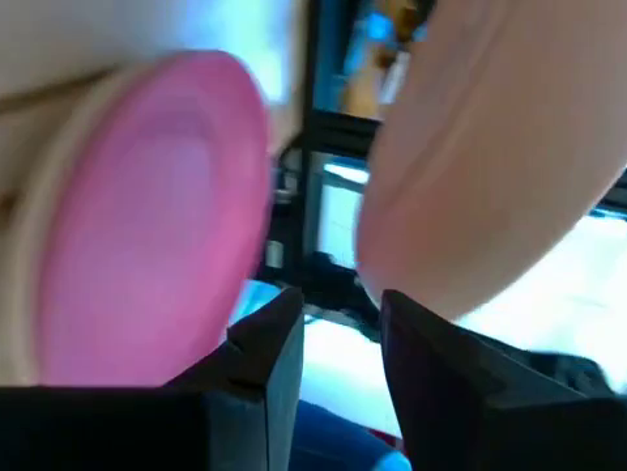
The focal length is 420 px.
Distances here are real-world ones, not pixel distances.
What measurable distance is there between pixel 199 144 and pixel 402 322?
0.560 feet

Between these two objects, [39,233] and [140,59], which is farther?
[140,59]

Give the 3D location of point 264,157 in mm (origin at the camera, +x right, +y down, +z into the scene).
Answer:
(-32, -51, 279)

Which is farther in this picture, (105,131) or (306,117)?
(306,117)

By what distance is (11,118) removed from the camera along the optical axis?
0.131 m

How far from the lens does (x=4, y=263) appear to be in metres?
0.139

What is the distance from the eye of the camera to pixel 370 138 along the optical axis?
1.478 ft

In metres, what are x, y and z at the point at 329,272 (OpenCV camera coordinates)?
(0.022, 0.052, 0.585)

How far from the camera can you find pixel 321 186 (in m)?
0.494

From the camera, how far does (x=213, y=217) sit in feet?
0.860

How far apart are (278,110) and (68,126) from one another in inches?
9.34

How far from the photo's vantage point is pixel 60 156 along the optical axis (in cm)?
14.7

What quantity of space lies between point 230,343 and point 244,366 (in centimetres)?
1.0

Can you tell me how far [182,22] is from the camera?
0.680 ft

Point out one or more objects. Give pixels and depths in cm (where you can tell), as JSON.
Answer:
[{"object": "magenta plate", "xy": [152, 223], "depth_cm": 20.4}, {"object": "peach plate", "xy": [511, 145]}]

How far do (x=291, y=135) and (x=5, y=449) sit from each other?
40.5 cm

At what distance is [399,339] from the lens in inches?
3.63

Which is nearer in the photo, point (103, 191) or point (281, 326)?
point (281, 326)
